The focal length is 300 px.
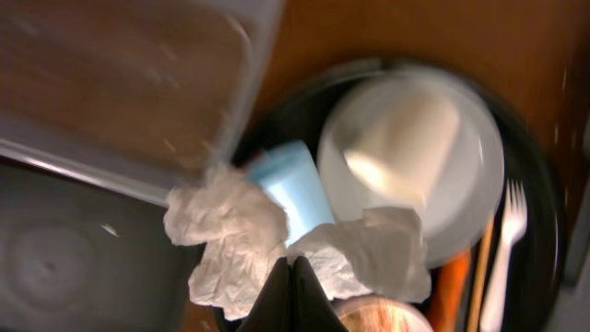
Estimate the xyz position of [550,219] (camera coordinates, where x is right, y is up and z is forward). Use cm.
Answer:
(26.6, -5.4, 30.8)

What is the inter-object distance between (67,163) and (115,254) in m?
0.10

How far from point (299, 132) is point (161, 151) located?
0.437ft

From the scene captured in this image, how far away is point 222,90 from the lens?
0.29 m

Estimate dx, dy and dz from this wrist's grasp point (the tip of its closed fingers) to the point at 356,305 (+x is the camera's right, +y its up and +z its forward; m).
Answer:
(0.058, -0.096, 0.184)

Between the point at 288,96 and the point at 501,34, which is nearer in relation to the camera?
the point at 288,96

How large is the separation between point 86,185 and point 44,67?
0.12m

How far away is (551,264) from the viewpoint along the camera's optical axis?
0.31 metres

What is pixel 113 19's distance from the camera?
27.9 centimetres

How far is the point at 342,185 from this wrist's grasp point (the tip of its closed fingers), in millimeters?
203

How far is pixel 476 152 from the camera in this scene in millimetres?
309

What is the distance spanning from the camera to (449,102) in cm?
30.2

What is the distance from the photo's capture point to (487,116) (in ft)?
0.98

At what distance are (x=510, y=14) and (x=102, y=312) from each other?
51.3 centimetres

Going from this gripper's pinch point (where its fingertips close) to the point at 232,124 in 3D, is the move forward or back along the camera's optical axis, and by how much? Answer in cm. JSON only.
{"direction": "forward", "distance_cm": 19.5}

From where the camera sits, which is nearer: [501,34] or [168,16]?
[168,16]

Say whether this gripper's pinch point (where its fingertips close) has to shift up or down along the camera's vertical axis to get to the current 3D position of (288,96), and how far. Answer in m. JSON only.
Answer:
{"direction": "up", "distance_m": 0.103}

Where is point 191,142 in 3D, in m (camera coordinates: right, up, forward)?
(-0.100, 0.023, 0.287)

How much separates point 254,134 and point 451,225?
222 millimetres

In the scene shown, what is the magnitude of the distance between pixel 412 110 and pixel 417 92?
0.057 feet

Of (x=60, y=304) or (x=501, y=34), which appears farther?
(x=501, y=34)

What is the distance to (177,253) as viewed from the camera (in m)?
0.29

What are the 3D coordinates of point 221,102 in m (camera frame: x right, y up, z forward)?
(-0.072, 0.062, 0.289)

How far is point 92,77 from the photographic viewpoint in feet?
0.91

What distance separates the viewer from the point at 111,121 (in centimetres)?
28.1
